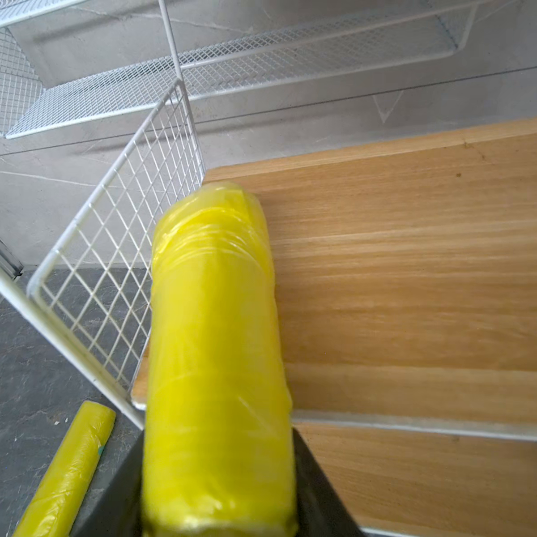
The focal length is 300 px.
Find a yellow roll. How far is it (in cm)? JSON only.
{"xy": [218, 463], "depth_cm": 6.7}
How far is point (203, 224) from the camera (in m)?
0.12
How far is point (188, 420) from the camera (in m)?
0.07
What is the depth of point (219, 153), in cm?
40.9
